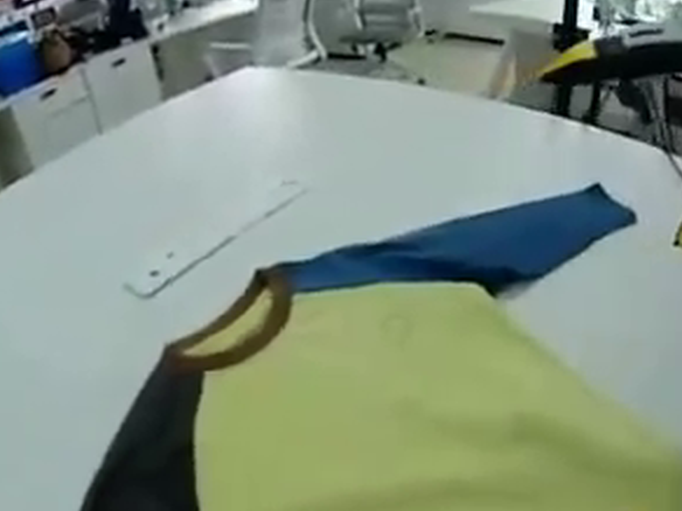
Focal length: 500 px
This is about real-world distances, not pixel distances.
Measure how far the spot at [512, 374] and the spot at [370, 456] are from each other. Reply in plain English. -> Straight-line distance, the spot at [512, 374] to the spot at [370, 456]: 13 centimeters.
Estimate the real-world distance between the spot at [676, 323] and the spot at [440, 430]. Use a full sentence. -> The distance separating the spot at [676, 323] and the spot at [440, 430] is roughly 28 centimeters.
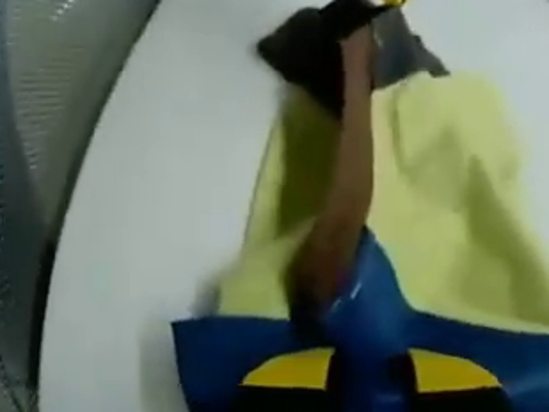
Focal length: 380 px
Measure how far the spot at [157, 16] and the spot at [544, 382] are from each other. Reply in plain English. -> Straight-line distance, the spot at [157, 16] to the spot at [544, 382]: 29 centimeters.
Estimate the real-world distance between the spot at [205, 329] and the spot at [434, 249]. Use a full sentence. -> The distance separating the spot at [205, 329] and the spot at [434, 249] is roughly 12 centimeters.
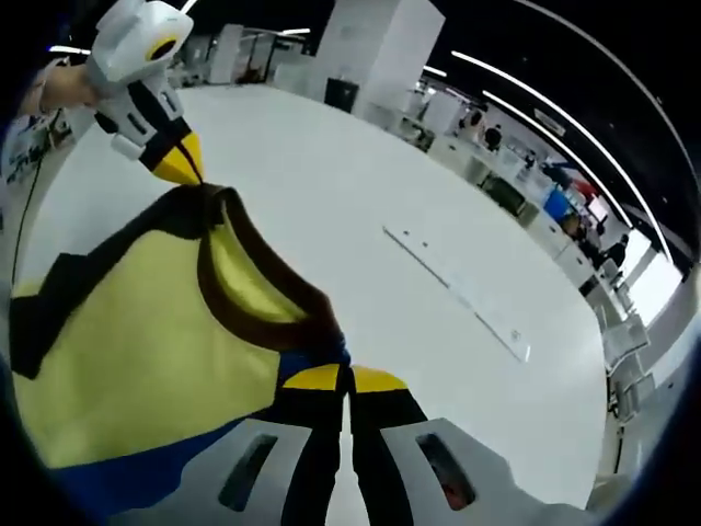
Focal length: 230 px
Measure how far the spot at [429, 258] and the spot at [408, 236] are from each other. Reply in plain English. -> Straight-line distance, the spot at [429, 258] to the spot at [408, 236]: 5 centimeters.
Estimate the real-world distance between the spot at [279, 161] and the spot at [275, 354]. Use a full sentence. -> The distance separating the spot at [279, 161] and the spot at [275, 354] is roughly 36 centimeters.
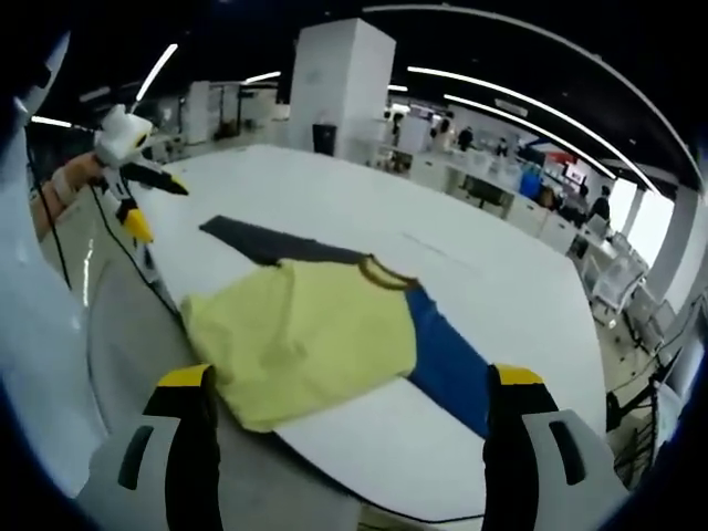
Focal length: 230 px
Measure how far the spot at [407, 449] and the spot at [459, 241] are from each other. Reply in plain English. -> Straight-line distance, the spot at [407, 449] to the spot at [459, 241]: 62 centimeters.
Estimate the real-world distance between the spot at [384, 125] and the spot at [210, 170]. Use a full sentence. -> The distance separating the spot at [384, 125] and the spot at [210, 170] is roughly 215 centimeters.
